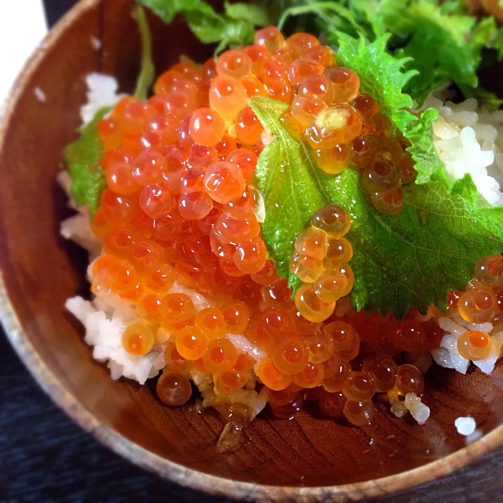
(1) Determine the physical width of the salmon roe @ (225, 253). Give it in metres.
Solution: 0.057
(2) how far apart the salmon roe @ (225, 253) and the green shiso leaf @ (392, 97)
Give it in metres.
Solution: 0.037
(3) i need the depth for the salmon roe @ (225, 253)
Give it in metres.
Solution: 0.122
